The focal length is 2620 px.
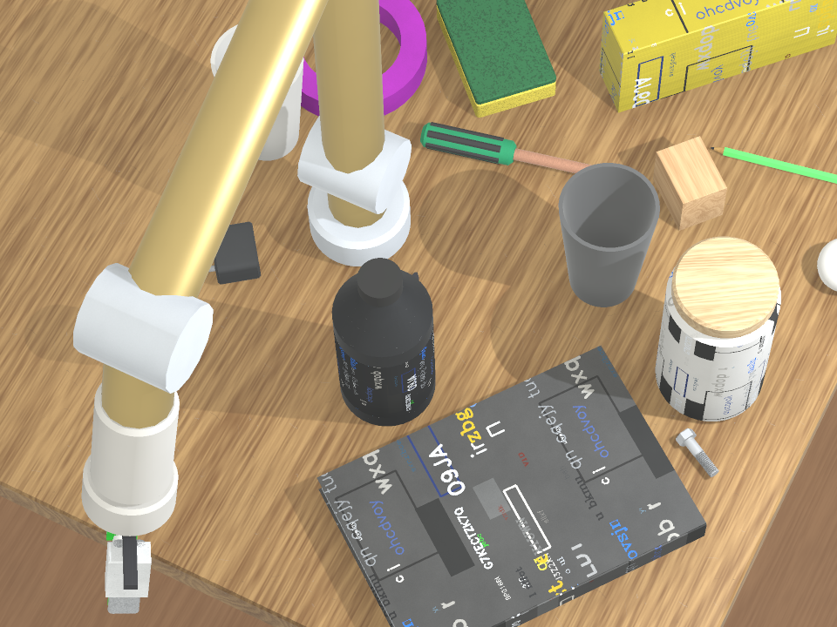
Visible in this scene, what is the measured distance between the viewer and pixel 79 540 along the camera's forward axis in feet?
9.310

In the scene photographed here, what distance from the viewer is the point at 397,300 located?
68.10 inches

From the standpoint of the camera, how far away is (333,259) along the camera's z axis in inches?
75.15

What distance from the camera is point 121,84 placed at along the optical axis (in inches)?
78.19

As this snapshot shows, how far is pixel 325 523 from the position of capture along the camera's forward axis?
182.3 centimetres

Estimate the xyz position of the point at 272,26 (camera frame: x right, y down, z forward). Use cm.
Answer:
(-8.5, -16.8, 152.9)

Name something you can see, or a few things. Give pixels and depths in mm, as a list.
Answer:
- sponge (496,53): 1961 mm
- box (704,42): 1916 mm

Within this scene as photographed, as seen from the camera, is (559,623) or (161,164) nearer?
(559,623)

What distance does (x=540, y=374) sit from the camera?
6.058 feet

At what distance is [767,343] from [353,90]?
12.91 inches

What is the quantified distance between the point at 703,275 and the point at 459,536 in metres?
0.247

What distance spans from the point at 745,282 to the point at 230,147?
15.66 inches

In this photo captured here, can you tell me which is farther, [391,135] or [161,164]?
[161,164]

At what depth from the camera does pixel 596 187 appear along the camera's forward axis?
1.843m

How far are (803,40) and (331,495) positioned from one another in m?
0.507

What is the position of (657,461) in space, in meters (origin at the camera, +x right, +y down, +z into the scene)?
(0.166, 0.103, 1.815)

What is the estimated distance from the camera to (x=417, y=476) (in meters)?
1.814
